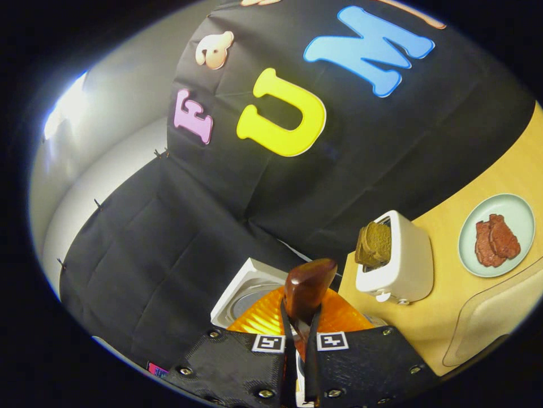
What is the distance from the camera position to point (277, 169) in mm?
664

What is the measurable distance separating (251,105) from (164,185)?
0.803m

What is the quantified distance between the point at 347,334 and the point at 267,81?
2.205ft

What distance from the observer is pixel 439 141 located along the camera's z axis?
32.1cm

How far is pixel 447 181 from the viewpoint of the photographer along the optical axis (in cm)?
36.3

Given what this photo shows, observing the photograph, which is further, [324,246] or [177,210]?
[177,210]

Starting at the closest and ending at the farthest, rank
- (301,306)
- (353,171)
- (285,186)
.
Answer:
(301,306), (353,171), (285,186)

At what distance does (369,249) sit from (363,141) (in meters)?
0.353

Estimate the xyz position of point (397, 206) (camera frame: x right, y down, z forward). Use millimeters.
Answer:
(436, 8, 517)

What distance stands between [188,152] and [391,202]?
957mm

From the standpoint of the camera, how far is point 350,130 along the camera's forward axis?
0.456 m

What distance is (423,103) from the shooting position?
0.934 ft

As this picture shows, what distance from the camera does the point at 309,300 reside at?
0.089 m

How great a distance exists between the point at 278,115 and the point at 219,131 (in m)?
0.289

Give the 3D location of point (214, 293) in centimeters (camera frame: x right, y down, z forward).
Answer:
(-35.8, 59.0, 92.0)

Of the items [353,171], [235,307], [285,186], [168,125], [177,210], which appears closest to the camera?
[235,307]

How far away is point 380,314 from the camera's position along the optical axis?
34.3cm

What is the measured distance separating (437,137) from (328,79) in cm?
37.0

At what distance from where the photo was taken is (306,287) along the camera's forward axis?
85mm

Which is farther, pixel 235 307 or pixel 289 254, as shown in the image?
pixel 289 254

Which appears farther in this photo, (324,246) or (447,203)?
(324,246)

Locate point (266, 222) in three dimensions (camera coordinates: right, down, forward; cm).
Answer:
(-2.4, 9.9, 85.5)

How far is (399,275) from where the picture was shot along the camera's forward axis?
0.244 meters
